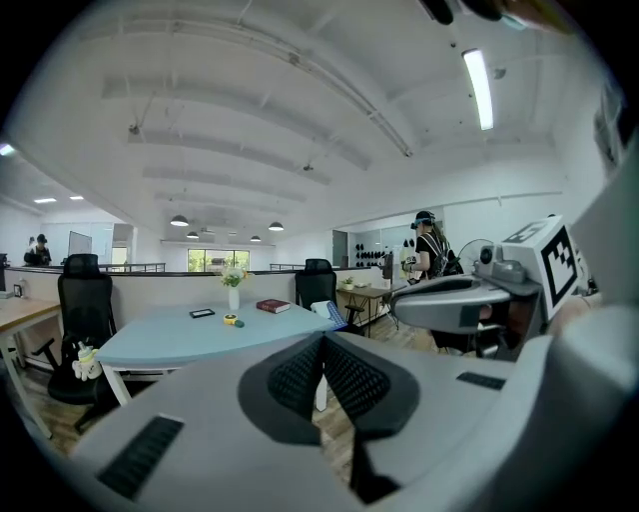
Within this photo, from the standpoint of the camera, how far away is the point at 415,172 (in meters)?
2.614

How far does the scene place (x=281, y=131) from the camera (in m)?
2.443

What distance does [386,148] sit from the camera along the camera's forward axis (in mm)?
2716

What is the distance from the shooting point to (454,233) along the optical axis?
214.8 centimetres

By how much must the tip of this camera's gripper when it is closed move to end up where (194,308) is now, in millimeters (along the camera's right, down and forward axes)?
(-964, 336, 806)

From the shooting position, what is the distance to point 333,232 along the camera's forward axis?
17.331 ft

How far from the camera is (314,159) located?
3365 millimetres

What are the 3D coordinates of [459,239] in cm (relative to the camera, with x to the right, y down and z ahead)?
(245.8, -31.4, 208.6)

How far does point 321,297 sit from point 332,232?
153.79 inches

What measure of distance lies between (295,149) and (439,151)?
3119mm

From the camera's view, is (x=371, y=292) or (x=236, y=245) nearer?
(x=371, y=292)

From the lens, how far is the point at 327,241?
527.9 centimetres

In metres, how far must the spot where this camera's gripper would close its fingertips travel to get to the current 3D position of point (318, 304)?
1.399

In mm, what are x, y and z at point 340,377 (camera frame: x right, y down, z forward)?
(13, 75, 79)

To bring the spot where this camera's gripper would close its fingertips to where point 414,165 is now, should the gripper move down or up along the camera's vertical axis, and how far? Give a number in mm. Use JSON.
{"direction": "up", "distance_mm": 2010}

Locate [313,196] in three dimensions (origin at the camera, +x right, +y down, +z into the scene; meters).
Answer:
(-0.253, -2.153, 5.108)

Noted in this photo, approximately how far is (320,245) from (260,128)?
3958 millimetres

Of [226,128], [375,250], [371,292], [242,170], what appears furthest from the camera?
[375,250]

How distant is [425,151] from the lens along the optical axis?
93.36 inches

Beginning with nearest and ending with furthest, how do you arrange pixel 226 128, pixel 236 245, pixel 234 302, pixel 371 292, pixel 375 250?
pixel 234 302 → pixel 371 292 → pixel 226 128 → pixel 375 250 → pixel 236 245

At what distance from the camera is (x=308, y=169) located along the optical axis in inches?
104.45

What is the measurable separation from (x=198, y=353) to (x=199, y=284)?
2.717 ft

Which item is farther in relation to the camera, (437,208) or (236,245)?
(236,245)

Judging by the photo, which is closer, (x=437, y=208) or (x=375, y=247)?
(x=437, y=208)

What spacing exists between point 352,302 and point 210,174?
5.016 metres

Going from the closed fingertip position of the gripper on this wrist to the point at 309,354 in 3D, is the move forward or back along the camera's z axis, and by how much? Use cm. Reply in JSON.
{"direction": "back", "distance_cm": 2.7}

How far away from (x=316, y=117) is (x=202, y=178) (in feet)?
11.868
